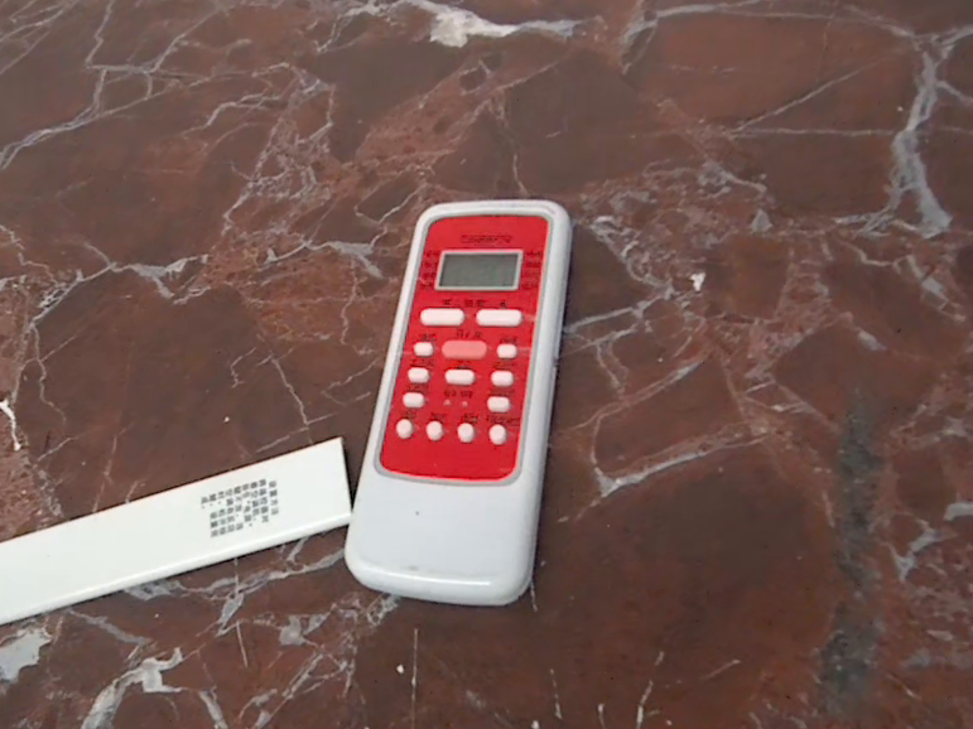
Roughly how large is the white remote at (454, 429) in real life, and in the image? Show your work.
Physical span ≈ 13.2 cm
Edge pixels: (434, 599), (482, 202)
Span in the image = √((482 - 434)² + (599 - 202)²) = 400 px
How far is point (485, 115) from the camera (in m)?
0.344
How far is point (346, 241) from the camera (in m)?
0.332
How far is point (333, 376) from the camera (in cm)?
30.4
